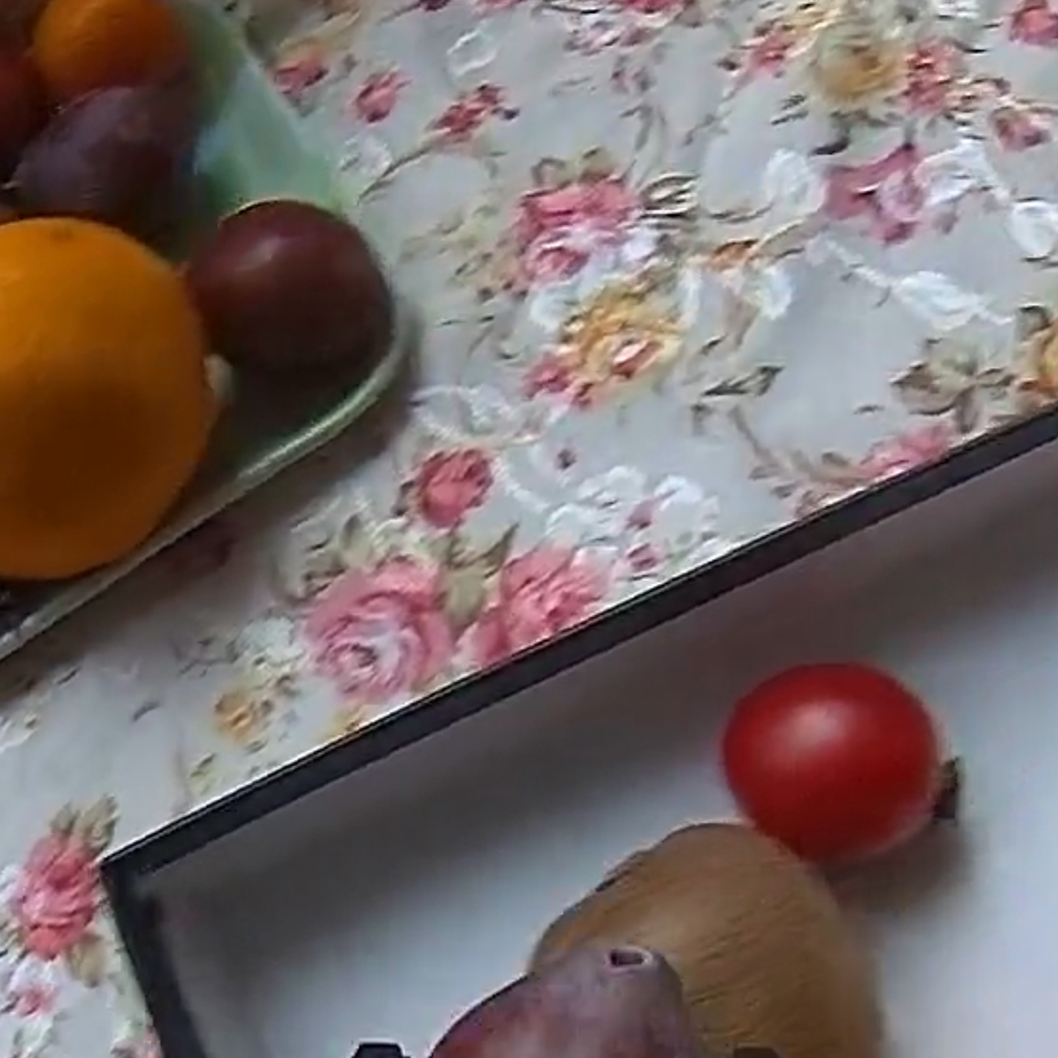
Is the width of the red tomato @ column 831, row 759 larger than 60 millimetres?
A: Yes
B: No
B
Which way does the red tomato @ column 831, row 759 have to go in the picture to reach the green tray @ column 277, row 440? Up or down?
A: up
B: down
A
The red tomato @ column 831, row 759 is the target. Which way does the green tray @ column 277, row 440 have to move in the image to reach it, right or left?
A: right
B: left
A
